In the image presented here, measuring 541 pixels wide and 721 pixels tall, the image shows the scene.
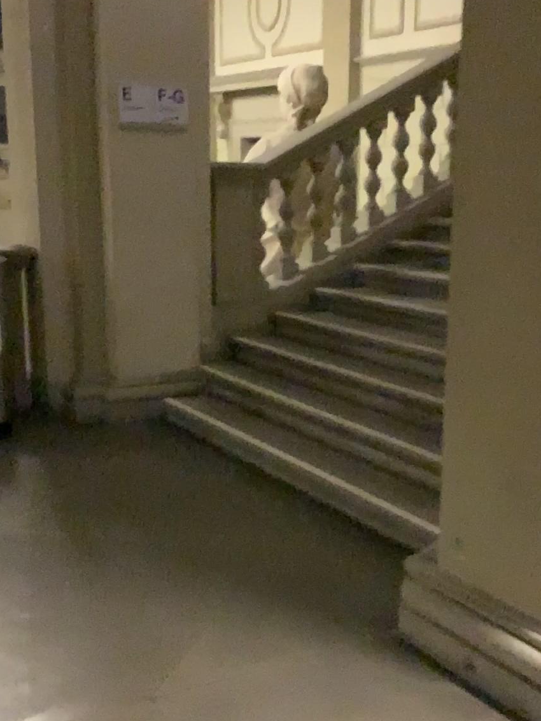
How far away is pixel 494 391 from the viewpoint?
293 cm

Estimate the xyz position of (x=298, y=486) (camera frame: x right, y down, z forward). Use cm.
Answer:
(13, 57, 462)

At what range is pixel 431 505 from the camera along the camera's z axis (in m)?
4.19

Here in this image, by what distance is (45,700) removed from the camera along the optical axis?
2855 mm

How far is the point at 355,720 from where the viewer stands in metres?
2.75

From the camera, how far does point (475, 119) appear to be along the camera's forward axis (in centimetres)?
286

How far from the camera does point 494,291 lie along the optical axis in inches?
114

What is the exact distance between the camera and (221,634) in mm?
3284

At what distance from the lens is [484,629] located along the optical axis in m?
2.90

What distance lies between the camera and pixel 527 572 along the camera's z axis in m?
2.85

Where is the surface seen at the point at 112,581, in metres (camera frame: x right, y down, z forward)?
(-0.58, 0.81, 3.71)
